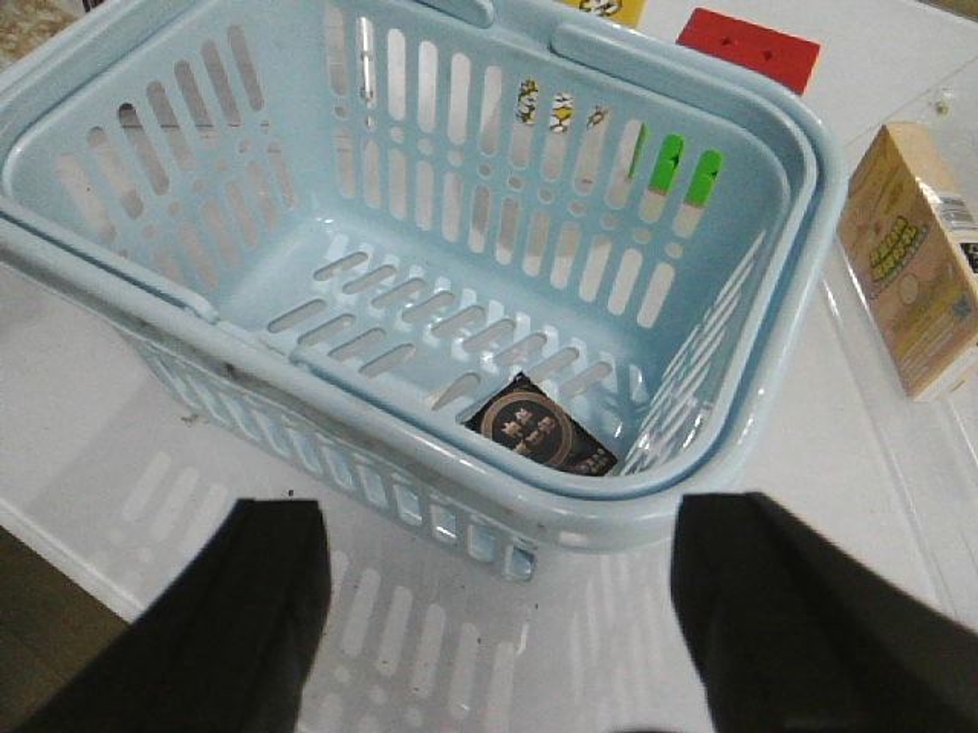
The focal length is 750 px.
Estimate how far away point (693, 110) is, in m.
0.34
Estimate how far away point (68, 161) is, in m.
0.33
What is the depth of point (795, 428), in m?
0.45
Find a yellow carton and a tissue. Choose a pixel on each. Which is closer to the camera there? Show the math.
Yellow carton: at (917, 260), depth ~ 44.4 cm
Tissue: at (537, 431), depth ~ 39.9 cm
Depths: 39.9 < 44.4
Closer to the camera: tissue
